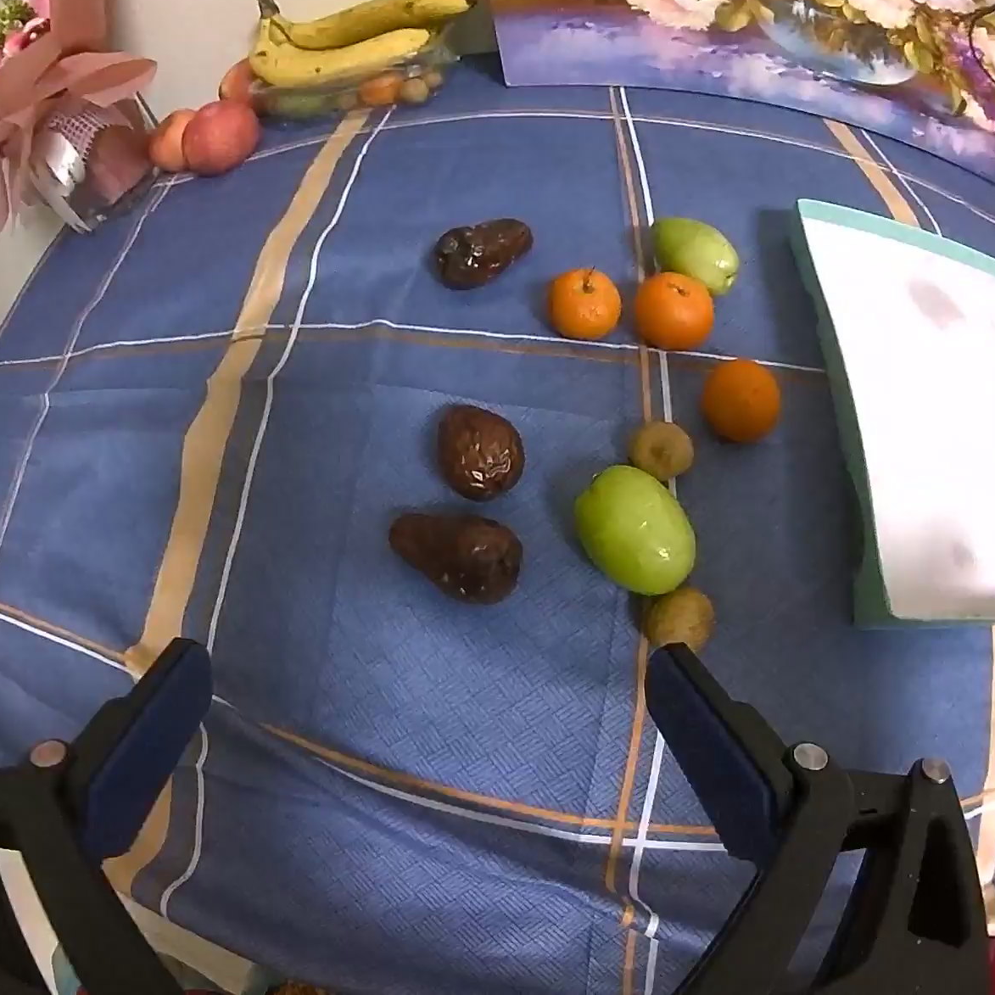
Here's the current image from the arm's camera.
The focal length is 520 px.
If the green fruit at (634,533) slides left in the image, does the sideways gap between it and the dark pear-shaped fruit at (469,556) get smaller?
yes

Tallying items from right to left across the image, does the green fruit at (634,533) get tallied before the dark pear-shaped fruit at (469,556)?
yes

